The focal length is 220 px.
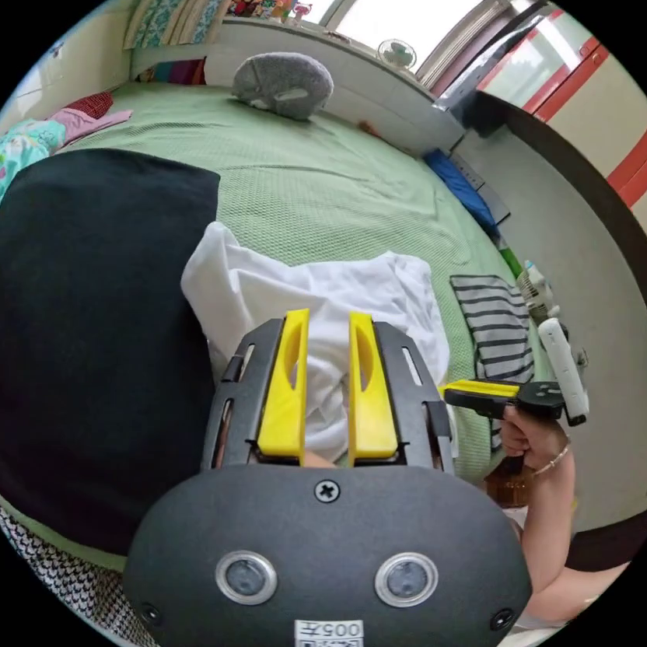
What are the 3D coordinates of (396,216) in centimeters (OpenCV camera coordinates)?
(19.4, -28.9, 52.9)

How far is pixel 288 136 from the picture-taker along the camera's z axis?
0.578 metres

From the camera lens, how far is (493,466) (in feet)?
1.100

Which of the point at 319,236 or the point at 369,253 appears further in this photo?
the point at 369,253

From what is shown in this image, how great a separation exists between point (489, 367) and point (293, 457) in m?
0.469

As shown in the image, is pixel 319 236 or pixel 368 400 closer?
pixel 368 400

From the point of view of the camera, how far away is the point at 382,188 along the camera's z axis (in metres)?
0.618

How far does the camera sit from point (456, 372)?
362 millimetres

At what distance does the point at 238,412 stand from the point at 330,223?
39.8 cm

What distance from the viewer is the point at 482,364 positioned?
1.231 ft

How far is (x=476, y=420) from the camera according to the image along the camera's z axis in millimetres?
332

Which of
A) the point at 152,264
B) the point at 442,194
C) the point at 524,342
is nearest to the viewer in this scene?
the point at 152,264

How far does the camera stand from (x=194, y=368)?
0.523 feet

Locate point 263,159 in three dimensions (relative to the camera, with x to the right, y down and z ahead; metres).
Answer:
(-0.148, -0.392, 0.429)

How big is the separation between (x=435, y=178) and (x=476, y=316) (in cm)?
118.5

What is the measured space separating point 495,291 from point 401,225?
0.989 ft

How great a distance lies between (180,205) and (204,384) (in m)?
0.186

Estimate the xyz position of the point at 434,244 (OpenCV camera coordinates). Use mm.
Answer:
(315, -226, 552)

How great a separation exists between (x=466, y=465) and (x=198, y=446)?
1.372 ft

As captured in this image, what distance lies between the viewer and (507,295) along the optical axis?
46.9cm

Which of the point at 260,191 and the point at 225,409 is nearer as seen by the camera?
the point at 225,409

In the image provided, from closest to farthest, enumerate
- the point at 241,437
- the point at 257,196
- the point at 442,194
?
the point at 241,437
the point at 257,196
the point at 442,194

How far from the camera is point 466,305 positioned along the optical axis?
0.444 m
